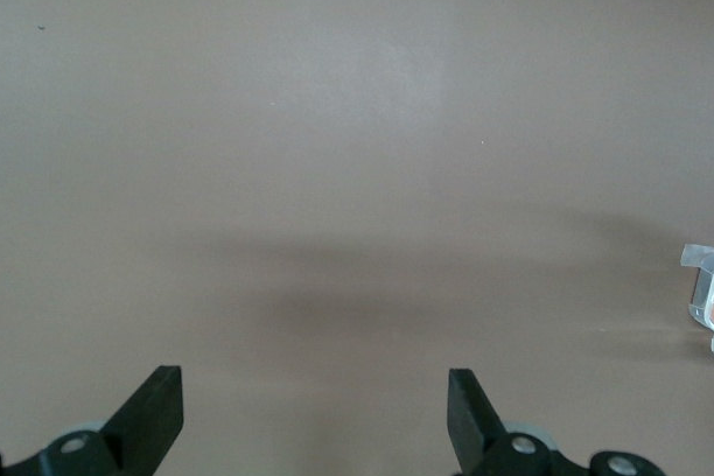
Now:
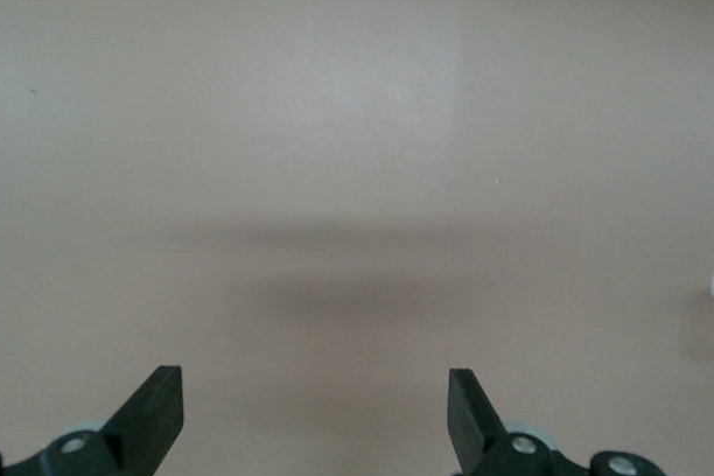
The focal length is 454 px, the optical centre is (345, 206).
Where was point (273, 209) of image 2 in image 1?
[265, 156]
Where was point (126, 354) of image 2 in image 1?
[114, 290]
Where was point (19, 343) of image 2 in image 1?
[11, 274]
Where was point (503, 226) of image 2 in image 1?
[485, 187]
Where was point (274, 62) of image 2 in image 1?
[275, 13]
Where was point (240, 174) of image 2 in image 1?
[236, 120]
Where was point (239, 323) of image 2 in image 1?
[226, 266]
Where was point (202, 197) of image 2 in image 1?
[197, 141]
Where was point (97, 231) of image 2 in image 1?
[94, 168]
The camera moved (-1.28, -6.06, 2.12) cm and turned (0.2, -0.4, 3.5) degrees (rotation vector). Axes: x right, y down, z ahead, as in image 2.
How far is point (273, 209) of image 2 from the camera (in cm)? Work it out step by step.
Match in image 1: (265, 156)
Lens distortion: small
With the camera's turn undone = (265, 156) rotated by (-0.2, 0.4, -3.5) degrees = (265, 163)
Disparity in y = 163 - 209 = -46 px
Pixels from centre = 163 - 206 = -43 px
Depth = (focal length * move down - pixels from centre * move ahead) / disparity = (454 * (-6.06) - (-43) * 2.12) / (-46) = (-2751.24 - (-91.16)) / (-46) = -2660.08 / (-46) = 57.8 cm
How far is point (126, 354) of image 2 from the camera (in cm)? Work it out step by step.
Match in image 1: (114, 290)
Lens distortion: small
With the camera's turn undone = (114, 290) rotated by (-0.2, 0.4, -3.5) degrees = (123, 305)
Disparity in y = 305 - 354 = -49 px
Pixels from centre = 305 - 206 = 99 px
Depth = (focal length * move down - pixels from centre * move ahead) / disparity = (454 * (-6.06) - 99 * 2.12) / (-49) = (-2751.24 - 209.88) / (-49) = -2961.12 / (-49) = 60.4 cm
